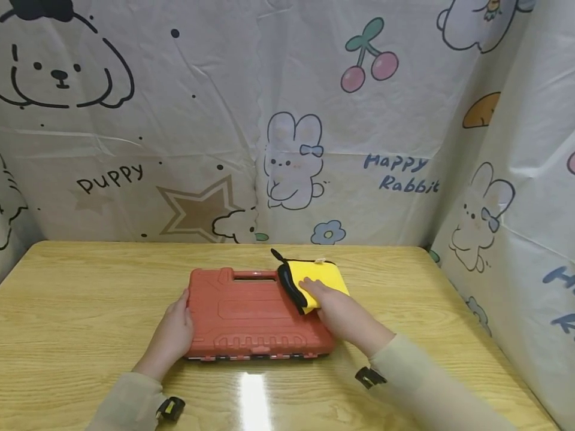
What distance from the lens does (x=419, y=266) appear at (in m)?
0.80

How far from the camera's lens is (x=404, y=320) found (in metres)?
0.65

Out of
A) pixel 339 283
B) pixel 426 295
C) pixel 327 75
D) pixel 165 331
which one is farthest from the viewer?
pixel 426 295

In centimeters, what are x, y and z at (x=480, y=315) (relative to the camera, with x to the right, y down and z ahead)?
(40.3, 23.4, 66.6)

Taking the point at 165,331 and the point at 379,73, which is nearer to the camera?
the point at 165,331

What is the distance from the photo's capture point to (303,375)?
52.2 centimetres

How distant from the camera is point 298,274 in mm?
607

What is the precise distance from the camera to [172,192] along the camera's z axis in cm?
63.3

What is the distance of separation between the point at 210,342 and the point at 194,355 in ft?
0.11

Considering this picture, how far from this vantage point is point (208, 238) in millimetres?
737

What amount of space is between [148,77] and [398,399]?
0.68 meters

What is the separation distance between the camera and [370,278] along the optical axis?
0.75 m

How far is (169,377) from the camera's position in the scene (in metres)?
0.48

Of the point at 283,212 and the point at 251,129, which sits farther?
the point at 283,212

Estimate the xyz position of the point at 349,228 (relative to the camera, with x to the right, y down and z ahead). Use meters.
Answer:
(0.162, 0.037, 0.801)

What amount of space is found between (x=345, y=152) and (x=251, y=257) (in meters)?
0.35

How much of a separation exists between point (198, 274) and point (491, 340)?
0.61m

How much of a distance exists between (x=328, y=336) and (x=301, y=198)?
1.132 feet

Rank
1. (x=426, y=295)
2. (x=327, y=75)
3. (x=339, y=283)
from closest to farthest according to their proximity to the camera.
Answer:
(x=327, y=75)
(x=339, y=283)
(x=426, y=295)

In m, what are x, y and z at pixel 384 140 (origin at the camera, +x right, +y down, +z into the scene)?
(0.211, -0.184, 0.678)

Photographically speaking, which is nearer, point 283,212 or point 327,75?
point 327,75

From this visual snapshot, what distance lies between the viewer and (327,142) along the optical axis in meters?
0.66

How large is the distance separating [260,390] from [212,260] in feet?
1.05
